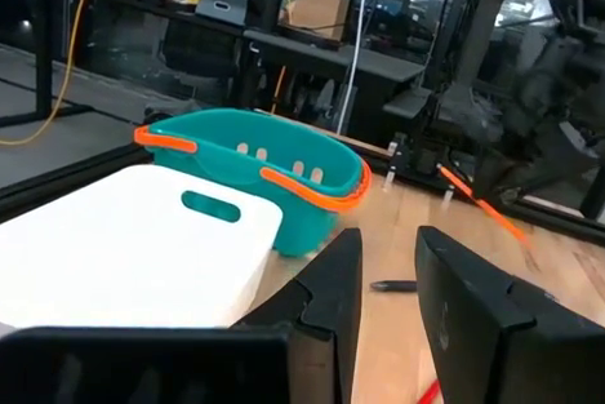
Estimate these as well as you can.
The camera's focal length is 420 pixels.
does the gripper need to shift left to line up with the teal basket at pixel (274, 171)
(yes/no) Yes
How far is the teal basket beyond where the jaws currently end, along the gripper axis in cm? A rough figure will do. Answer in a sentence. The axial distance from the jaws to the teal basket is 27 centimetres.
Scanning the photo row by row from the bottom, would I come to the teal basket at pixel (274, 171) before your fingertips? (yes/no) No.
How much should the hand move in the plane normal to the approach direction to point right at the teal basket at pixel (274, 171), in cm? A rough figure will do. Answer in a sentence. The in-plane displacement from the gripper axis to the teal basket at pixel (274, 171) amounts to 7 centimetres left and 7 centimetres down.
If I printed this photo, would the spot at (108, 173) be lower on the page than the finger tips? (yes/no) No.
